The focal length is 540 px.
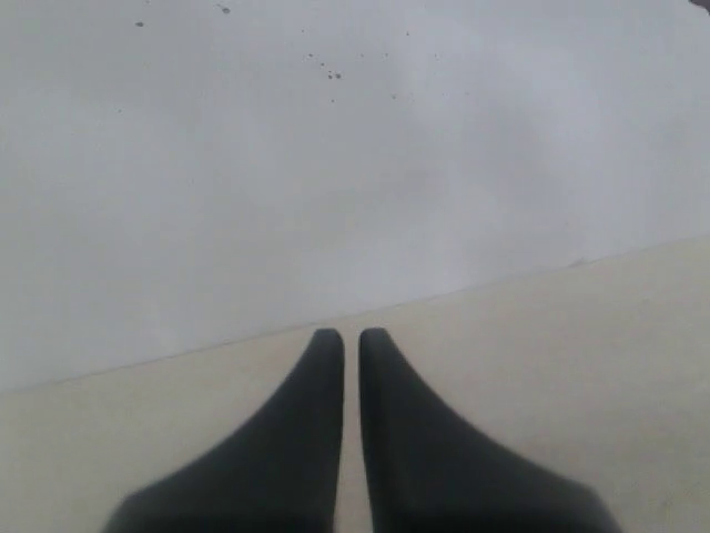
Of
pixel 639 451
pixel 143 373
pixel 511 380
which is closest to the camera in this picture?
pixel 639 451

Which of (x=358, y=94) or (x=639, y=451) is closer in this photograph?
(x=639, y=451)

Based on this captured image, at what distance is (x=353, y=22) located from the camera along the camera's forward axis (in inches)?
24.50

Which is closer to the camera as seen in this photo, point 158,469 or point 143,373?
point 158,469

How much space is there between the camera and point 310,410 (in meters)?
0.08

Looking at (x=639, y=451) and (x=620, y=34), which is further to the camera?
(x=620, y=34)

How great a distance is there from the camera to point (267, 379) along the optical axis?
66.8 cm

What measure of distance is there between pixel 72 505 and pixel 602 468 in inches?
19.14

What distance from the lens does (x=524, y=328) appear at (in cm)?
68.6

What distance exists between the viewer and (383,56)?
2.098ft

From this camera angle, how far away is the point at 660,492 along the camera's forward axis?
0.44 metres

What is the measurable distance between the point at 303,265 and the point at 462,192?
23.0cm

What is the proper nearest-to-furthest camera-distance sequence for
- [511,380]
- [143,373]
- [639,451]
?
[639,451]
[511,380]
[143,373]

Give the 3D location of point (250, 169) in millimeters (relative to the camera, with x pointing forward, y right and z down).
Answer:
(665, -125, -88)

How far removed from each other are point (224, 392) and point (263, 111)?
1.106ft

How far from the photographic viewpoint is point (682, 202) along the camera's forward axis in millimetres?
767

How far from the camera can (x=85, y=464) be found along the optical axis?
57.6 centimetres

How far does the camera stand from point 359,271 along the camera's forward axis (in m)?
0.74

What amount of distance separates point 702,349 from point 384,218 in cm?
38.7

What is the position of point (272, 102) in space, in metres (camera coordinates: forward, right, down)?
(0.641, -0.094, -0.163)

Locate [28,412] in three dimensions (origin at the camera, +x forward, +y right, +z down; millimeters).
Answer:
(681, -401, 211)

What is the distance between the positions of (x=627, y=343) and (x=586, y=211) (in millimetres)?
200

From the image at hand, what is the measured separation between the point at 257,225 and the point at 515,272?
14.38 inches
